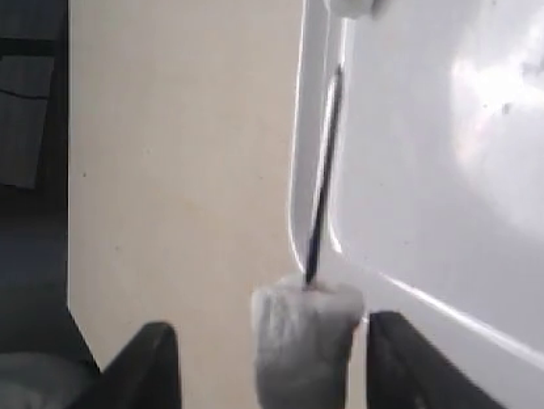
(1) Quick one: depth of the spot at <523, 4>?
A. 16.5 cm B. 34.2 cm C. 70.8 cm
Solution: A
(2) how much further is the spot at <181, 22> than the spot at <296, 157> from the cam
A. 28.3 cm B. 19.6 cm C. 9.5 cm D. 13.6 cm
Solution: D
(3) Give me the depth of the spot at <306, 195>.
A. 13.9 cm B. 25.9 cm
Solution: B
